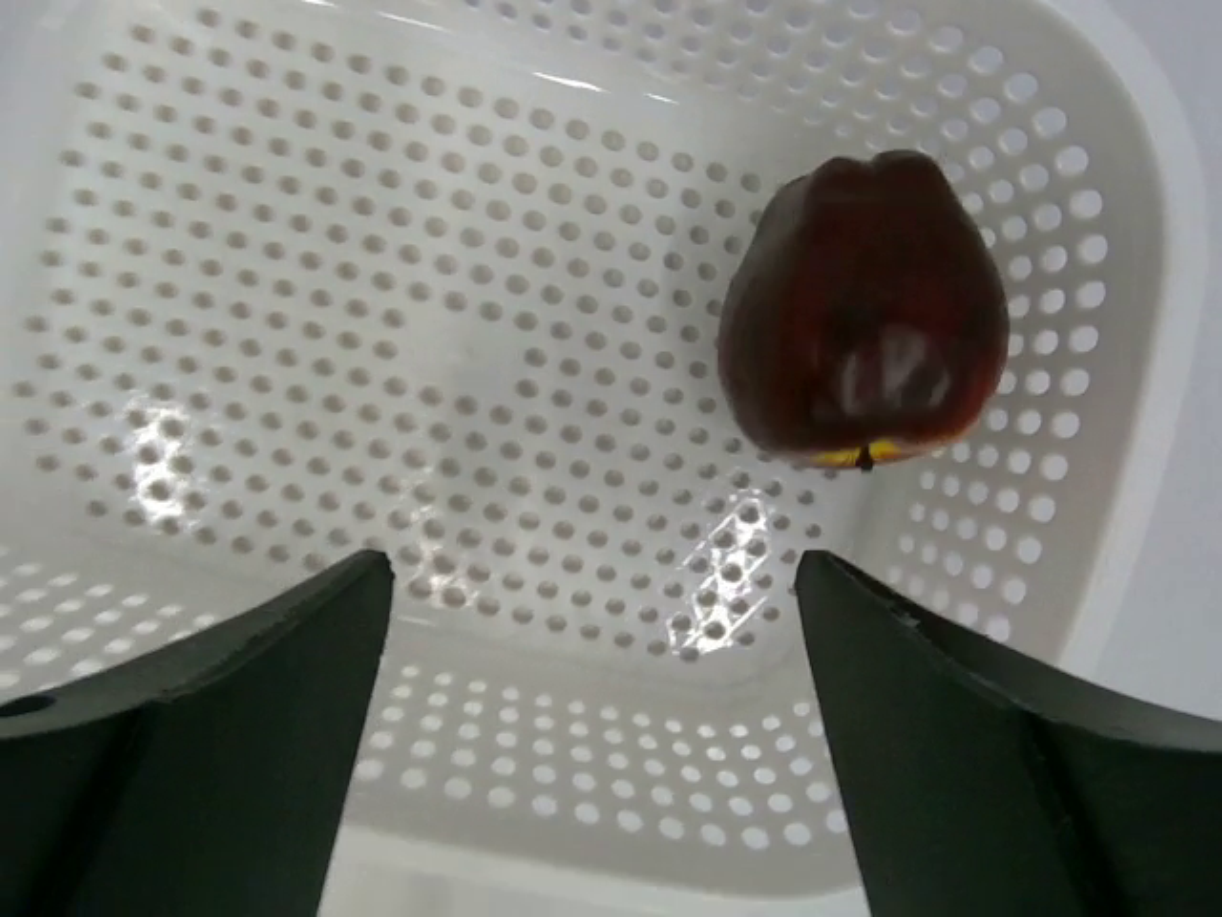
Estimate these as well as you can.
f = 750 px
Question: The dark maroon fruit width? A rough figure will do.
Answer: About 7 cm

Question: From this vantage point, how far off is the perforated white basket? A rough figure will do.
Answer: About 24 cm

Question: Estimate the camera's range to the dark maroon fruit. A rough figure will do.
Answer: About 17 cm

